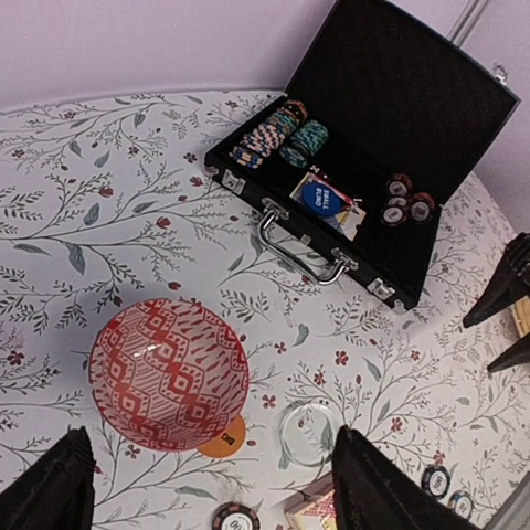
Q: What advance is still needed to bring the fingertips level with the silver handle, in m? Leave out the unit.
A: 0.325
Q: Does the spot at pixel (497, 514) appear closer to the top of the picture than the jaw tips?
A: no
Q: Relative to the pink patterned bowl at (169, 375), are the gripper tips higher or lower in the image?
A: lower
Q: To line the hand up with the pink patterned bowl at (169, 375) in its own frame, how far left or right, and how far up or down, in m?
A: 0.037 to the left and 0.133 down
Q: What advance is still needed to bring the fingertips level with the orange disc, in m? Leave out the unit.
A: 0.134
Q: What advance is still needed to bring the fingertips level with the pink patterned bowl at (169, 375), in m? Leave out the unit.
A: 0.172
